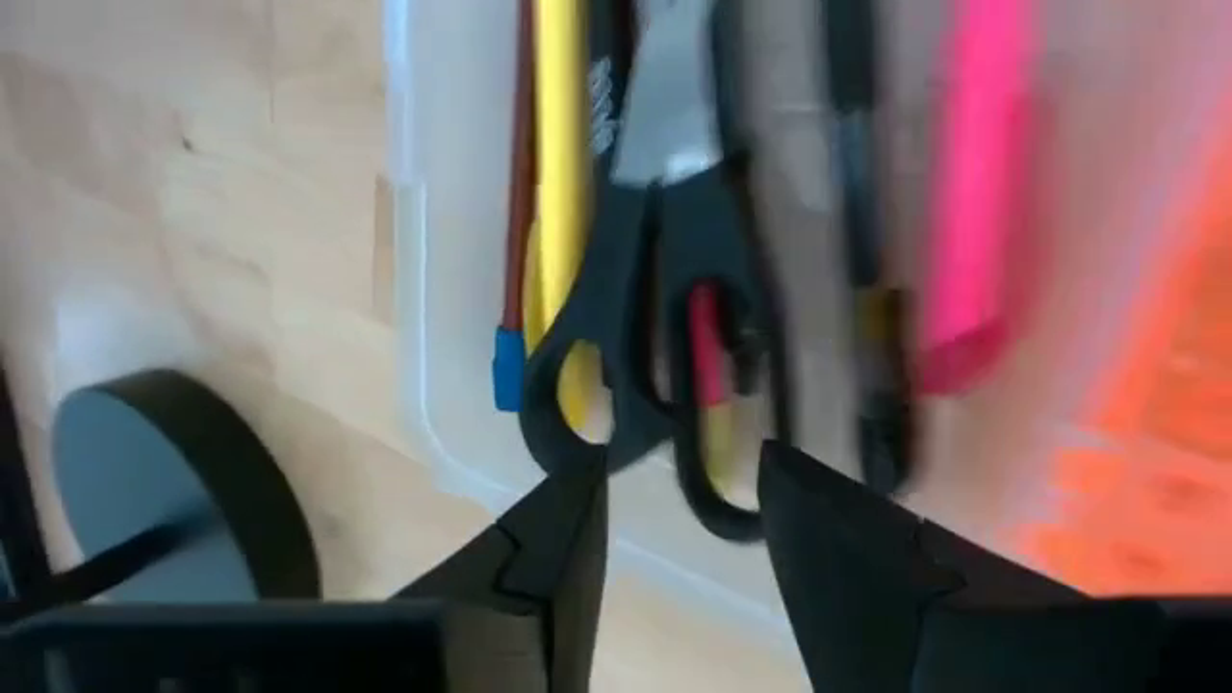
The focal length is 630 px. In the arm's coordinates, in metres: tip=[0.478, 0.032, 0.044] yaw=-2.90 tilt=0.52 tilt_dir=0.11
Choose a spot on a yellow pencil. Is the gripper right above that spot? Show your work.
Yellow pencil: at (559, 156)
Spot straight below the gripper: (719, 424)
Error right in the picture: about -0.040 m
Error up in the picture: about 0.052 m
Picture right, in the arm's axes = (cos(yaw), sin(yaw)) = (cos(-2.90), sin(-2.90)) = (-0.971, -0.239)
Picture up, in the arm's axes = (-sin(yaw), cos(yaw)) = (0.239, -0.971)
Move = error right * picture right + error up * picture up = -0.040 * (-0.971, -0.239) + 0.052 * (0.239, -0.971) = (0.051, -0.041) m
New position = tip + move = (0.478, 0.032) + (0.051, -0.041) = (0.529, -0.009) m
Length of the move = sqrt(0.051^2 + (-0.041)^2) = 0.065 m
Lined up (within 0.02 m)? 0.065 >= 0.02, so no
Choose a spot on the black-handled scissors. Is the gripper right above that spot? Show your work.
Black-handled scissors: at (663, 289)
Spot straight below the gripper: (719, 424)
Error right in the picture: about -0.011 m
Error up in the picture: about 0.026 m
Picture right, in the arm's axes = (cos(yaw), sin(yaw)) = (cos(-2.90), sin(-2.90)) = (-0.971, -0.239)
Picture up, in the arm's axes = (-sin(yaw), cos(yaw)) = (0.239, -0.971)
Move = error right * picture right + error up * picture up = -0.011 * (-0.971, -0.239) + 0.026 * (0.239, -0.971) = (0.017, -0.023) m
New position = tip + move = (0.478, 0.032) + (0.017, -0.023) = (0.495, 0.009) m
Length of the move = sqrt(0.017^2 + (-0.023)^2) = 0.029 m
Lined up (within 0.02 m)? 0.029 >= 0.02, so no
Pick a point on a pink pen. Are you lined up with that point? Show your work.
Pink pen: at (982, 174)
Spot straight below the gripper: (719, 424)
Error right in the picture: about 0.041 m
Error up in the picture: about 0.048 m
Picture right, in the arm's axes = (cos(yaw), sin(yaw)) = (cos(-2.90), sin(-2.90)) = (-0.971, -0.239)
Picture up, in the arm's axes = (-sin(yaw), cos(yaw)) = (0.239, -0.971)
Move = error right * picture right + error up * picture up = 0.041 * (-0.971, -0.239) + 0.048 * (0.239, -0.971) = (-0.028, -0.056) m
New position = tip + move = (0.478, 0.032) + (-0.028, -0.056) = (0.450, -0.024) m
Length of the move = sqrt((-0.028)^2 + (-0.056)^2) = 0.063 m
Lined up (within 0.02 m)? 0.063 >= 0.02, so no
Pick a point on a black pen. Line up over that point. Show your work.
Black pen: at (859, 228)
Spot straight below the gripper: (719, 424)
Error right in the picture: about 0.022 m
Error up in the picture: about 0.039 m
Picture right, in the arm's axes = (cos(yaw), sin(yaw)) = (cos(-2.90), sin(-2.90)) = (-0.971, -0.239)
Picture up, in the arm's axes = (-sin(yaw), cos(yaw)) = (0.239, -0.971)
Move = error right * picture right + error up * picture up = 0.022 * (-0.971, -0.239) + 0.039 * (0.239, -0.971) = (-0.012, -0.043) m
New position = tip + move = (0.478, 0.032) + (-0.012, -0.043) = (0.466, -0.011) m
Length of the move = sqrt((-0.012)^2 + (-0.043)^2) = 0.045 m
Lined up before the move (within 0.02 m)? 0.045 >= 0.02, so no
